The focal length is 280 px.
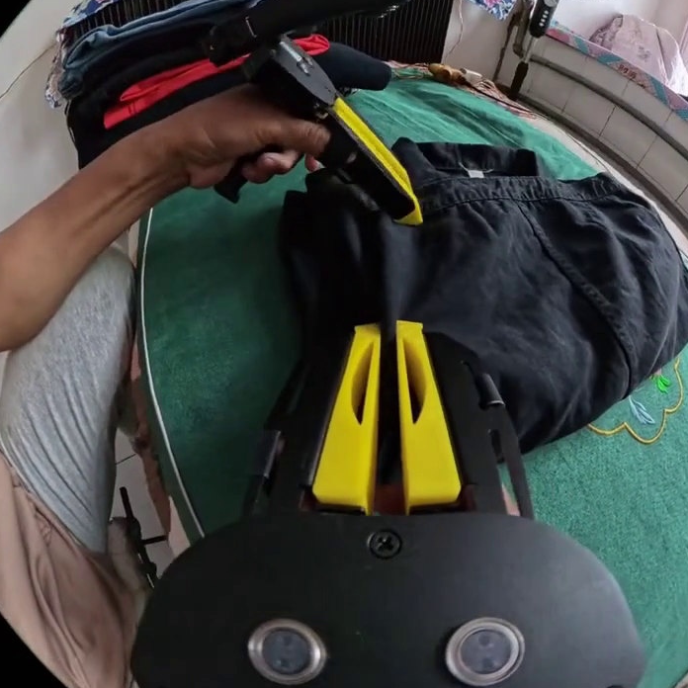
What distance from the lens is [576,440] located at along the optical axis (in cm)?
18.9

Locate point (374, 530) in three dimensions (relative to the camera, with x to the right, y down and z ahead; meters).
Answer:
(0.005, 0.037, 0.049)

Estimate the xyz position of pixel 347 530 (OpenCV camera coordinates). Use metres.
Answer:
(-0.001, 0.037, 0.049)

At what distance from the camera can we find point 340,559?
45mm

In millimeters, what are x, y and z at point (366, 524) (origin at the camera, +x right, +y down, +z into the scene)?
(3, 37, 50)

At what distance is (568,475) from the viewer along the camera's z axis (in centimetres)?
17.8

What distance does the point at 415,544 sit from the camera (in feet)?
0.147

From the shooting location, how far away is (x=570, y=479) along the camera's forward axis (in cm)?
17.6

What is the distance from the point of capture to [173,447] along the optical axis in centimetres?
21.2

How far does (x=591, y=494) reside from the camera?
164 mm

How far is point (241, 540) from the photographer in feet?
0.163

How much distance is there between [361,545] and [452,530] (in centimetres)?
1.8

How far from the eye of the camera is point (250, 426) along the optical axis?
0.214m
